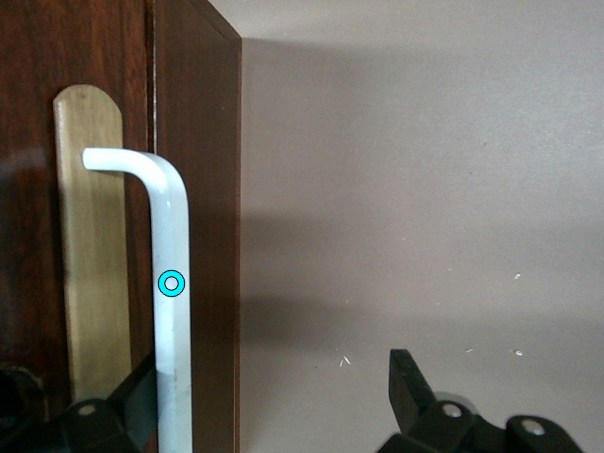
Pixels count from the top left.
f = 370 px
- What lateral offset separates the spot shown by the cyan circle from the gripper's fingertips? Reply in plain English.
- Measured sideways from the fingers, the position of the spot shown by the cyan circle is 1.3 in left.
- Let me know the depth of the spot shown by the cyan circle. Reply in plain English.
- By my estimate, the spot shown by the cyan circle is 4.7 in from the camera.
